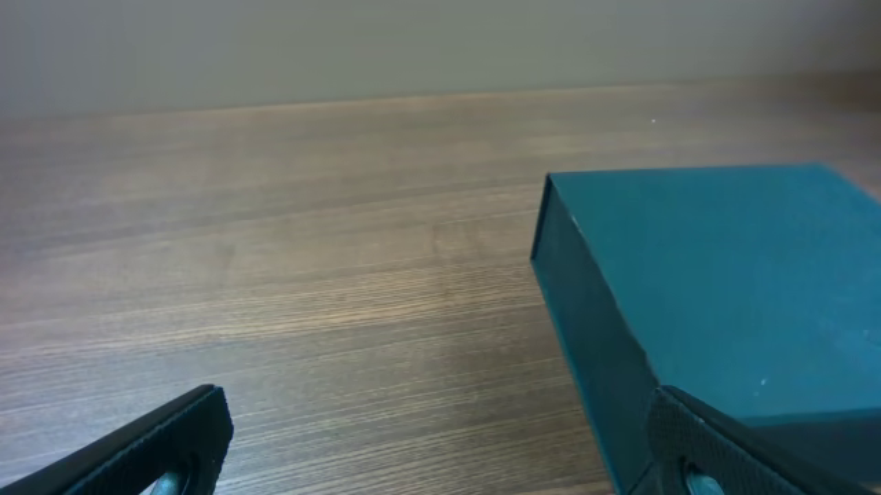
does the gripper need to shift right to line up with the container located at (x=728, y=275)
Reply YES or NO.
YES
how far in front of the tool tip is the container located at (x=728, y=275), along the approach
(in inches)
5.0 in
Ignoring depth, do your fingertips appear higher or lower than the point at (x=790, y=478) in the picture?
higher
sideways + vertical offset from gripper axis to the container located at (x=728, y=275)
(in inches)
right by 5.8 in, then down by 1.6 in
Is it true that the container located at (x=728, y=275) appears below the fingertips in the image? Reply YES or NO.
NO
